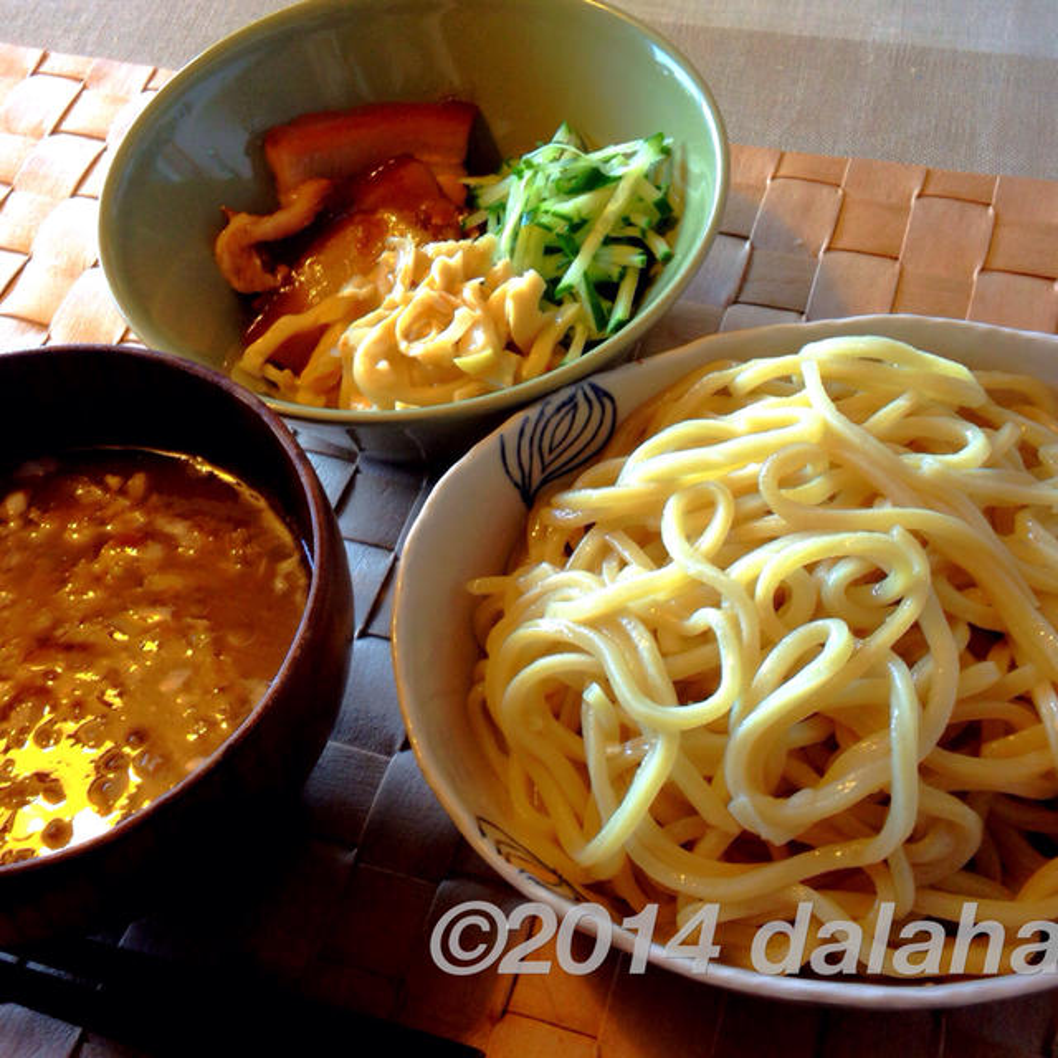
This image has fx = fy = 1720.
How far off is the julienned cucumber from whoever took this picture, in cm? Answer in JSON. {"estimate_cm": 43.3}
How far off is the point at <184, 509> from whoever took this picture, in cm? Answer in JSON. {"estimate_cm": 37.5}
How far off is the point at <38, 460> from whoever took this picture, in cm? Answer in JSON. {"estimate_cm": 38.5}
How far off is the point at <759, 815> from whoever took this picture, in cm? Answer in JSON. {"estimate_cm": 33.0}
